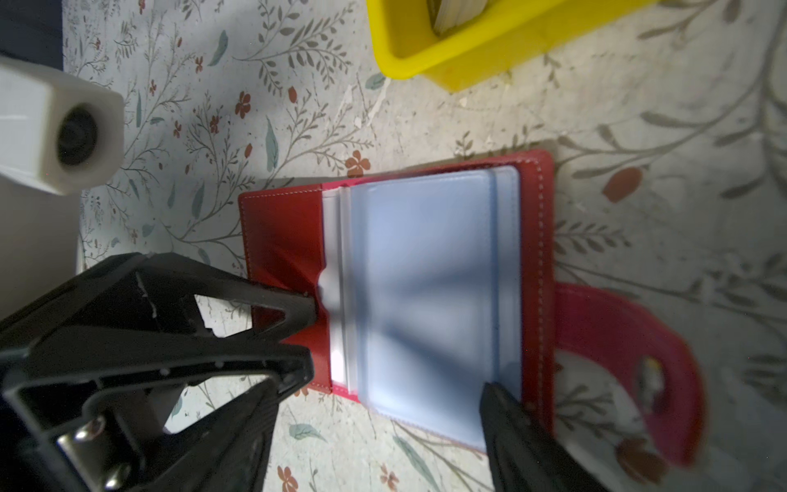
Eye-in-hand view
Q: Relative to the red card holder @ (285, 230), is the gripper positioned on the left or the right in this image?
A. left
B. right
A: B
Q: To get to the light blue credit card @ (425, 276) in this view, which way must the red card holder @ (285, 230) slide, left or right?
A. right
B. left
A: A
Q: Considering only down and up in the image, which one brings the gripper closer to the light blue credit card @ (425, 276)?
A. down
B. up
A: B
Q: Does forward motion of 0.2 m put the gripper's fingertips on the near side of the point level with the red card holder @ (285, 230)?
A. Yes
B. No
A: B
